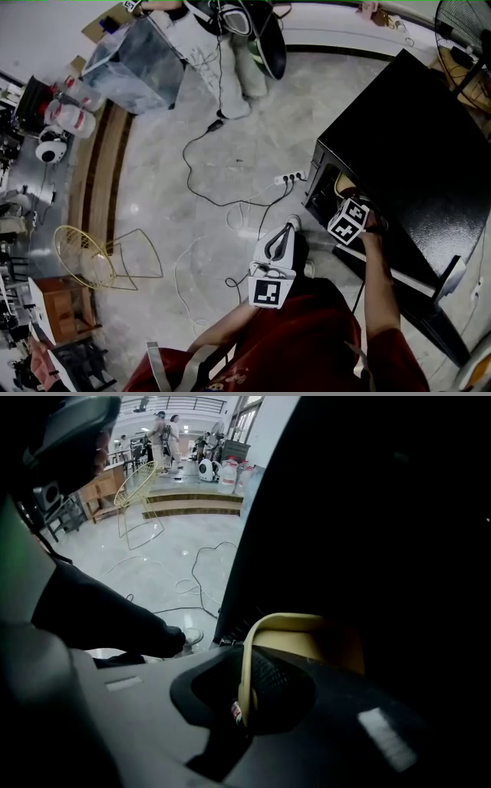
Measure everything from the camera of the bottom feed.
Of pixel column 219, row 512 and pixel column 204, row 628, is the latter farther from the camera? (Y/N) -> N
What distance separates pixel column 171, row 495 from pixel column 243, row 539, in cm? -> 209.2 cm
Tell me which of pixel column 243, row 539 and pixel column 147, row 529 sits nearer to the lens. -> pixel column 243, row 539
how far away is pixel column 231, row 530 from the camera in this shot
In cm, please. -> 138.1 cm
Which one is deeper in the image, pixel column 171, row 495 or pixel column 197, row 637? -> pixel column 171, row 495
